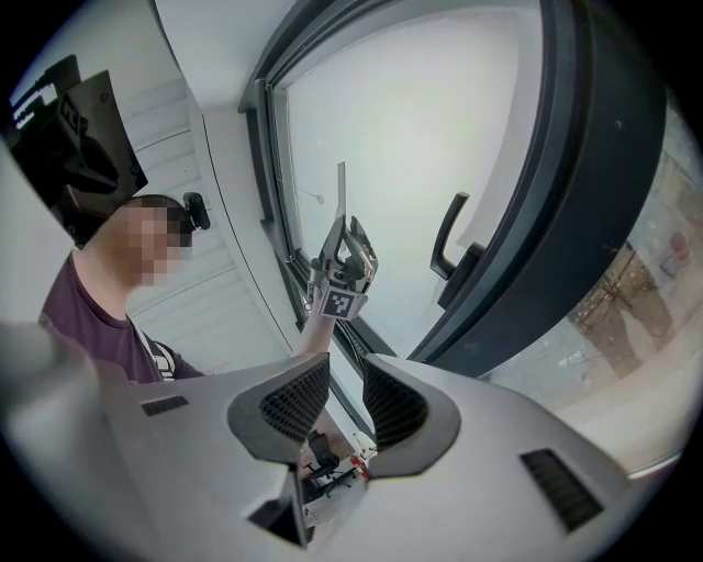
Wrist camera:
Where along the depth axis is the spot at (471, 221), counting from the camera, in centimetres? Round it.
I'd estimate 20 centimetres.
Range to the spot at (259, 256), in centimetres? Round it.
Looks like 150 centimetres.
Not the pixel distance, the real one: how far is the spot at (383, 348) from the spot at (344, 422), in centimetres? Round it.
~211 centimetres
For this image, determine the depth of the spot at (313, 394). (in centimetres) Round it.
I'd say 9 centimetres.
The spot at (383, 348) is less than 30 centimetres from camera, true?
No.
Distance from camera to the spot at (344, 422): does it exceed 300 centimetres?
No.
